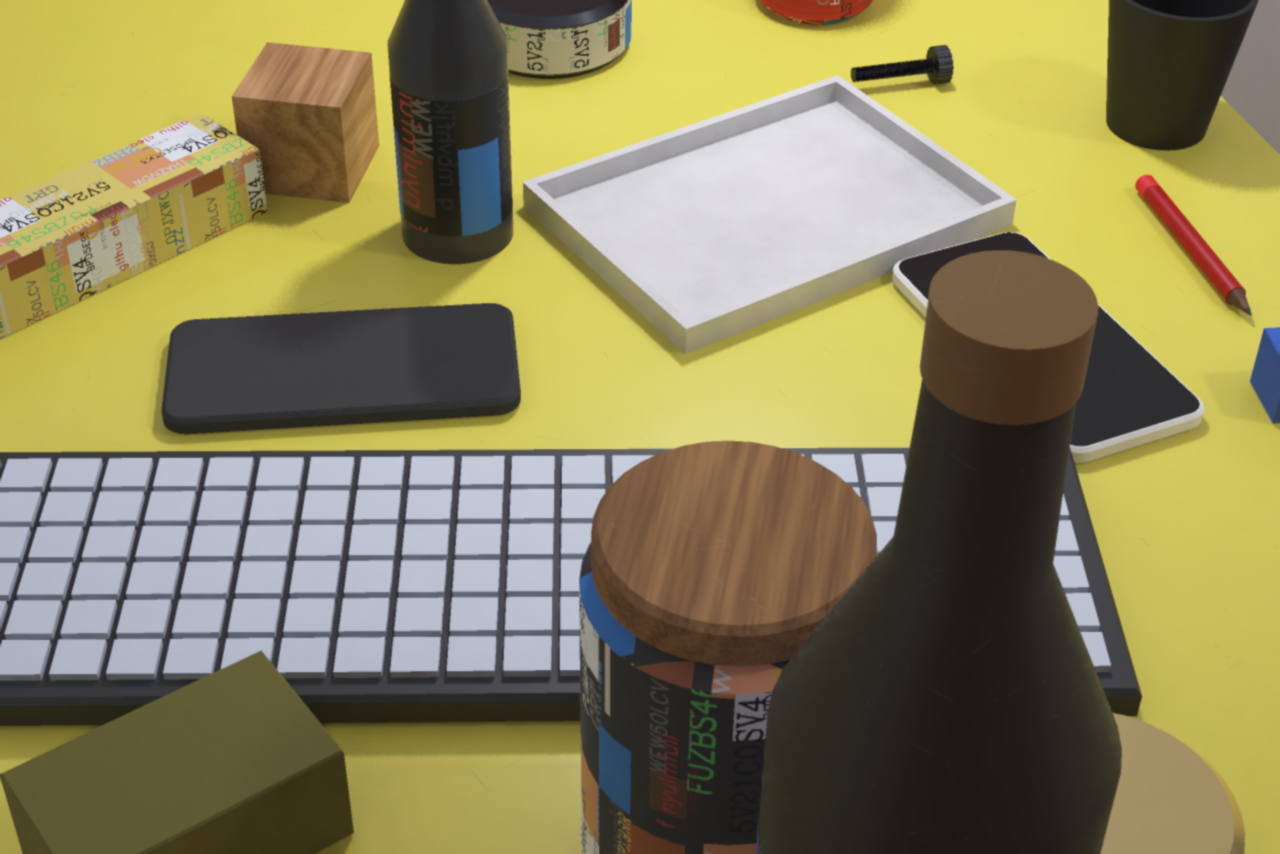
Report the depth value at the pen @ (1193, 243).
A: 1350 millimetres
B: 2052 millimetres
C: 888 millimetres
D: 3120 millimetres
C
If I'm looking through this camera, how far away is the block @ (309, 119)?
A: 1876 millimetres
B: 895 millimetres
C: 3932 millimetres
D: 427 millimetres
B
If I'm looking through this camera, how far away is the jar @ (701, 635)?
A: 2395 millimetres
B: 5179 millimetres
C: 1108 millimetres
D: 512 millimetres
D
Estimate the camera's range to the phone @ (341, 368).
A: 5518 millimetres
B: 1538 millimetres
C: 2914 millimetres
D: 812 millimetres
D
How far is the block @ (309, 119) to the jar @ (701, 635)?
A: 458 millimetres
B: 940 millimetres
C: 223 millimetres
A
What depth does the camera see point (1147, 731) at?
A: 631 millimetres
B: 970 millimetres
C: 2294 millimetres
D: 1492 millimetres
A
How far does point (214, 457) lie from the point of view of this shot?
A: 760 millimetres
B: 1543 millimetres
C: 3135 millimetres
D: 374 millimetres
A
